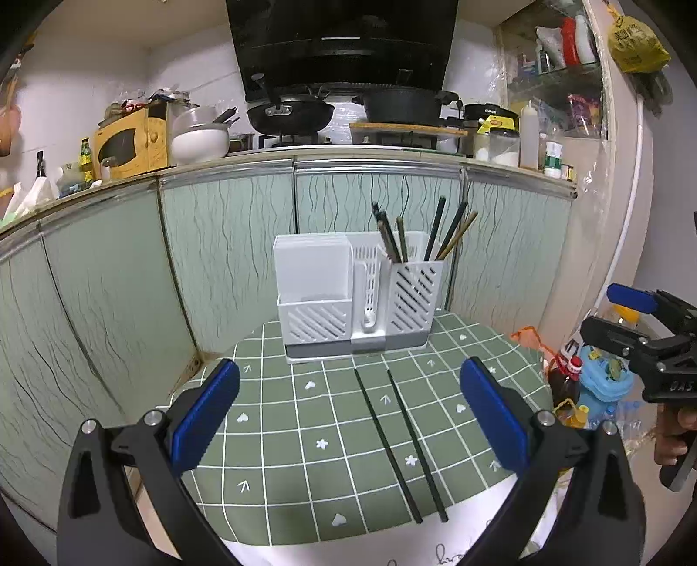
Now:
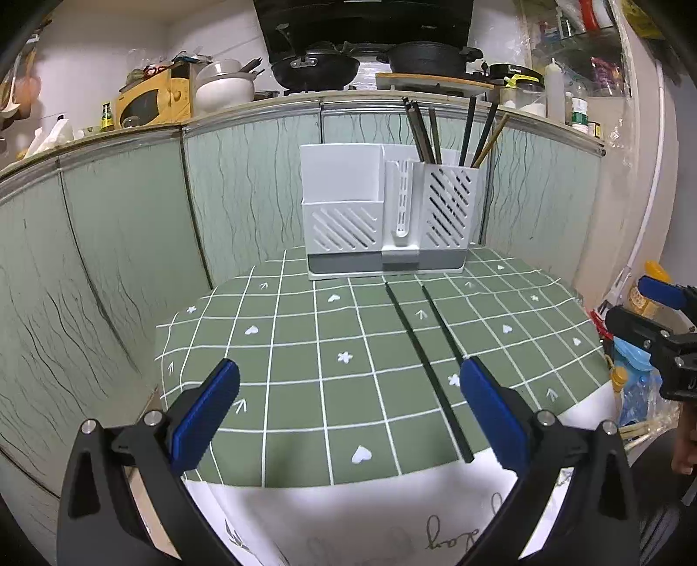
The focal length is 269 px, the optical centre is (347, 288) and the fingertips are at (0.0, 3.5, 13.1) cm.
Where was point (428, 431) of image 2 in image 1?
[388, 501]
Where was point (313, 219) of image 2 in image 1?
[289, 317]
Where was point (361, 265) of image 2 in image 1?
[333, 351]
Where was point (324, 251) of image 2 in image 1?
[299, 342]
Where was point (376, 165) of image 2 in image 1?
[345, 266]
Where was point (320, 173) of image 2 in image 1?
[294, 270]
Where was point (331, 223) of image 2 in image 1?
[305, 320]
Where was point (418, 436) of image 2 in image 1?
[381, 503]
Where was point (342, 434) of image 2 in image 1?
[324, 505]
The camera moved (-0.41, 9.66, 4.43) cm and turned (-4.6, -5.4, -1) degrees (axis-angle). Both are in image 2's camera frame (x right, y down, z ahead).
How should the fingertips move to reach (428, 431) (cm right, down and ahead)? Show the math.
Match in image 1: (388, 501)
Lens distortion: too large to triangulate
Depth by eye ≈ 18.4 cm
Right of the camera ≈ 6.3 cm
Down from the camera ≈ 11.3 cm
From the fingertips = (right, down, depth) - fingertips = (6.3, 11.3, 18.4) - (0.0, 3.5, 13.1) = (6.3, 7.8, 5.3) cm
Would closing now pinch that exact spot? no
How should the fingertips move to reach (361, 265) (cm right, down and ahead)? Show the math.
Match in image 1: (333, 351)
Lens distortion: small
Corrected for the turn = (333, 351) rotated by (4.6, 5.4, 1) degrees = (358, 329)
Shift in y = 329 - 265 = 64 px
Pixels from centre = 329 - 288 = 41 px
Depth = (focal length × move down - pixels from centre × move ahead) / shift = (269 × 9.66 - 41 × 4.43) / 64 = (2598.54 - 181.63) / 64 = 2416.91 / 64 = 37.8 cm
Right of the camera = (x - centre x) × depth / focal length = (361 - 347) × 37.8 / 269 = 2.0 cm
Down from the camera = (y - centre y) × depth / focal length = (265 - 288) × 37.8 / 269 = -3.2 cm
From the fingertips = (right, down, depth) - fingertips = (2.0, -3.2, 37.8) - (0.0, 3.5, 13.1) = (2.0, -6.7, 24.7) cm
Would closing now pinch that exact spot? no
